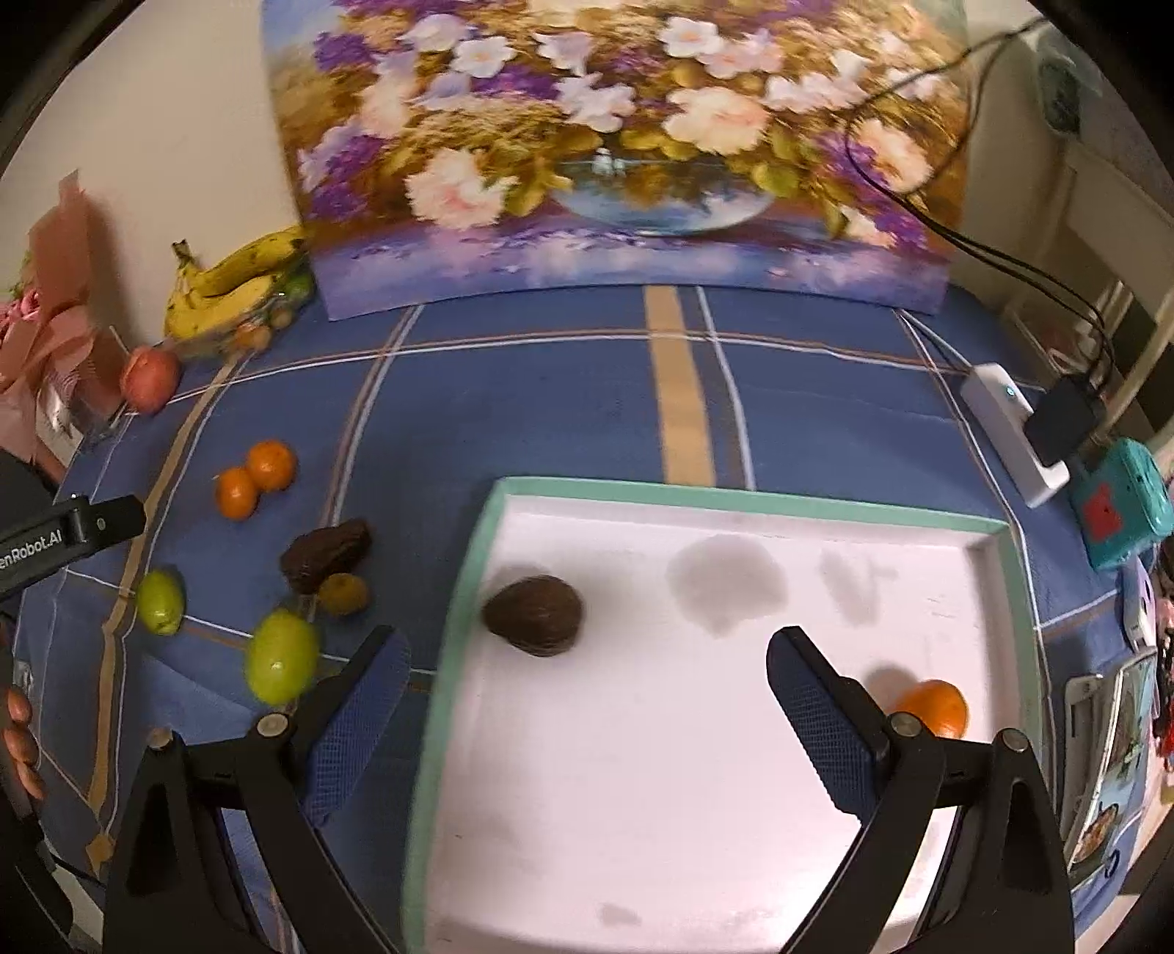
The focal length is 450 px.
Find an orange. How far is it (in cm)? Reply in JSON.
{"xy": [271, 465], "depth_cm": 23.6}
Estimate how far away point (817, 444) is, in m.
0.237
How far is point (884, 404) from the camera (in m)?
0.254
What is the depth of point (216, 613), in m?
0.210
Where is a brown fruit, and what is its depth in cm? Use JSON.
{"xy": [536, 614], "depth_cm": 17.6}
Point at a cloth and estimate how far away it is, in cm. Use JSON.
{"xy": [401, 412], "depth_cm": 27.4}
